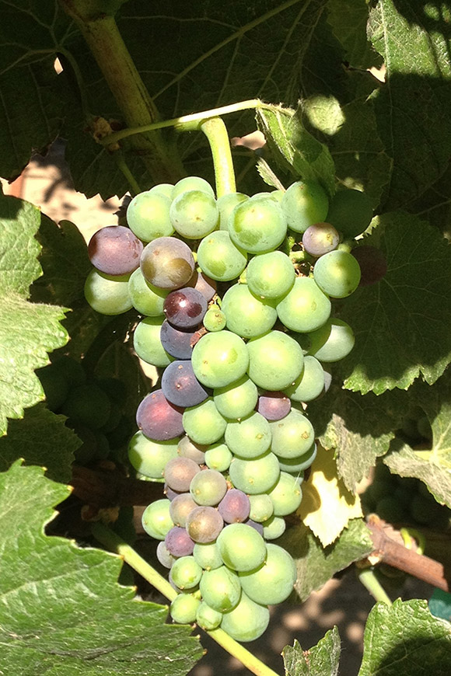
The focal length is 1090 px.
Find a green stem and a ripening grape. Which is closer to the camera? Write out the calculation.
Green stem: pixel (187, 120), depth ~ 26.9 cm
Ripening grape: pixel (257, 224), depth ~ 23.4 cm
Depths: 23.4 < 26.9
Closer to the camera: ripening grape
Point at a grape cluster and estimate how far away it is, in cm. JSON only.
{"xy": [228, 375], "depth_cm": 23.9}
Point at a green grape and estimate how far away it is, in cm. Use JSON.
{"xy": [274, 360], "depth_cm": 24.0}
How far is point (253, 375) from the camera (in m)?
0.24
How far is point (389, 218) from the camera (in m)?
0.29
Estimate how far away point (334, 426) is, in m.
0.30
